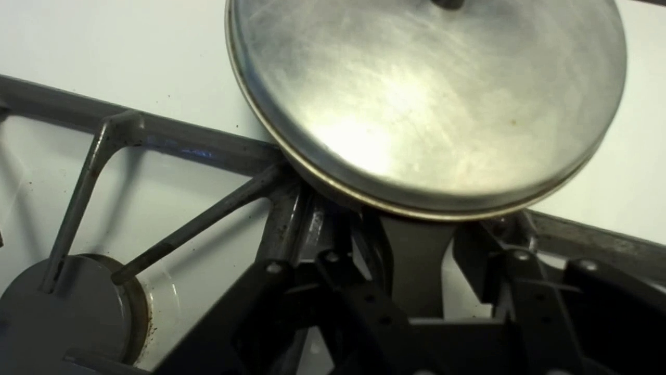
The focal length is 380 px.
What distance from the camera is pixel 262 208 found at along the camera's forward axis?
246 millimetres

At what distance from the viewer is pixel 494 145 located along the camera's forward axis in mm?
131

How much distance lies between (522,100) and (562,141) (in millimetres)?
20

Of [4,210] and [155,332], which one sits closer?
[155,332]

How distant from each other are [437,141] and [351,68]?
1.52 inches

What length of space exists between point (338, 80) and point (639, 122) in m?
0.19

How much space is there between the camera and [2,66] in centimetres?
24.4

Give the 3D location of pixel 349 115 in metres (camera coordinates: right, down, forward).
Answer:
(0.005, -0.025, 0.128)

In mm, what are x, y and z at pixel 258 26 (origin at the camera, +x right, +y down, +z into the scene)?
(-27, -57, 132)

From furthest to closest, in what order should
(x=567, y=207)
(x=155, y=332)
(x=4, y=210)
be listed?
(x=4, y=210), (x=155, y=332), (x=567, y=207)

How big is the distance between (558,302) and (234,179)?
0.20 m

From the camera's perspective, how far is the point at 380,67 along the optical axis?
0.437 ft

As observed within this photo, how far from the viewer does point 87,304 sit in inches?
8.26

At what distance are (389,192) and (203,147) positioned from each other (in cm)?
13.6

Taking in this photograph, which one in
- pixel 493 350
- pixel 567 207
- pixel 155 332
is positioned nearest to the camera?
pixel 493 350

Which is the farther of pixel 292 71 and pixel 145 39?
pixel 145 39

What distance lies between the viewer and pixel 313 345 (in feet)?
0.69

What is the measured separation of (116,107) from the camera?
0.23 meters

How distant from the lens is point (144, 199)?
0.25 metres

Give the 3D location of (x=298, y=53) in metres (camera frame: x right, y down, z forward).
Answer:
(-0.013, -0.047, 0.131)

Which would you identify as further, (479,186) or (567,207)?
(567,207)

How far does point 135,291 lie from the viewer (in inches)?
8.88

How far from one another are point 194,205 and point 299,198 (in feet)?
0.27
